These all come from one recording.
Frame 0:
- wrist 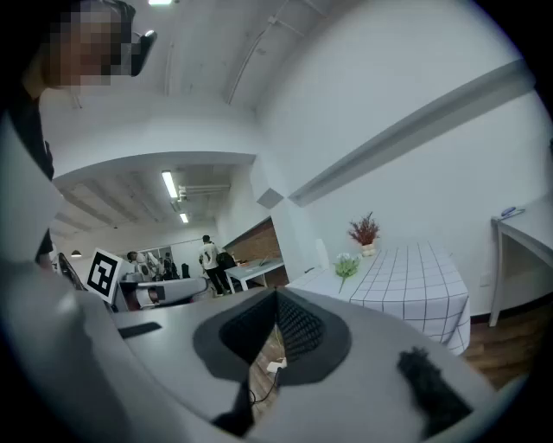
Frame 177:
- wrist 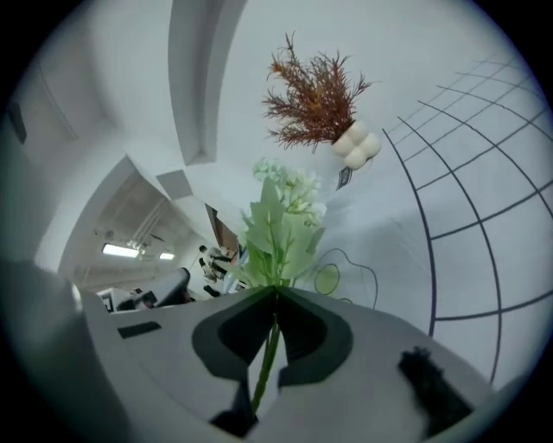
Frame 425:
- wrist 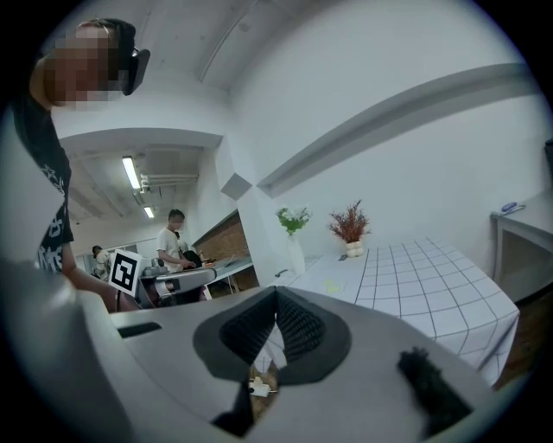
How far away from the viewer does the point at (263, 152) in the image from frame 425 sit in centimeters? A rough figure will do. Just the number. 100
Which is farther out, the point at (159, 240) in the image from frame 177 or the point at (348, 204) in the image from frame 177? point at (159, 240) in the image from frame 177
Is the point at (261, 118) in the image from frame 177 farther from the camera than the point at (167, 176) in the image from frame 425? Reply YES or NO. NO
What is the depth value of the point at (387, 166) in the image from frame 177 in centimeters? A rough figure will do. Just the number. 18
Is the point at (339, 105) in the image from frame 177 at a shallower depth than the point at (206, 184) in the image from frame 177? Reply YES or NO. YES
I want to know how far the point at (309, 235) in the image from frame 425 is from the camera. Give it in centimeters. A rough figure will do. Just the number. 102
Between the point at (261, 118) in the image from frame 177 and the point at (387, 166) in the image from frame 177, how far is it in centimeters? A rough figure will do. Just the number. 52
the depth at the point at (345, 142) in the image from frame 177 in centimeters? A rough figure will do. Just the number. 23
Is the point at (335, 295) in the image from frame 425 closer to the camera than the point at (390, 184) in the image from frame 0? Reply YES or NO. YES
